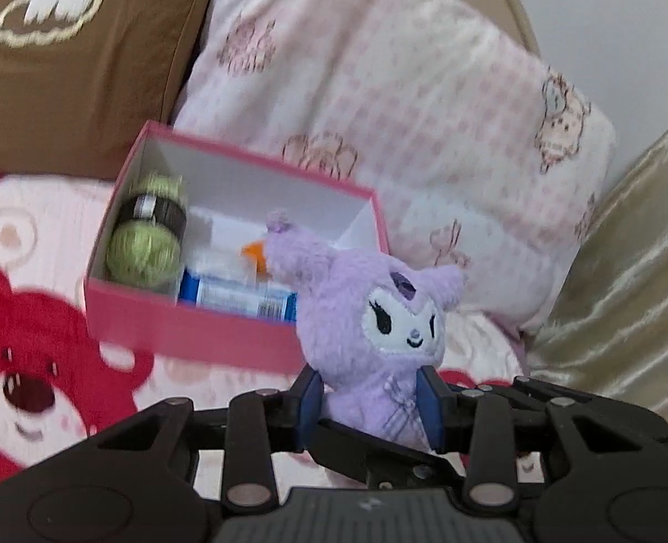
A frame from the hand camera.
**is pixel (303, 480) closer than 20 cm to the camera**
no

**what depth is pixel (207, 200) at**
48.8 cm

**what depth is pixel (581, 359) at**
83.7 cm

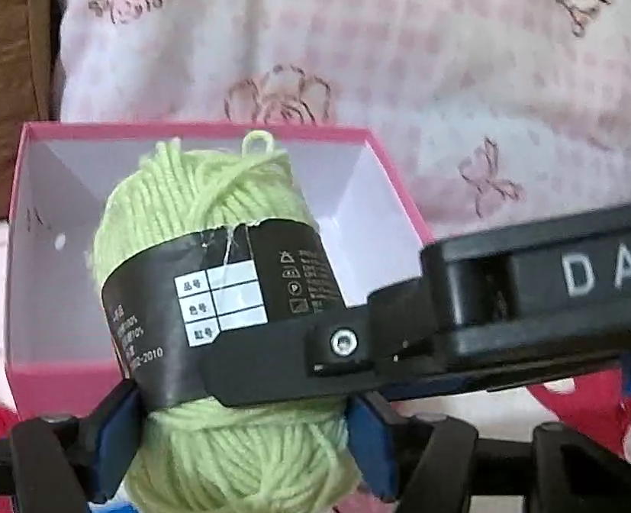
**is pixel (69, 335) closer than 20 cm to the camera**
no

**what depth is pixel (170, 156) at**
15.3 cm

**what depth is pixel (210, 472) at**
12.7 cm

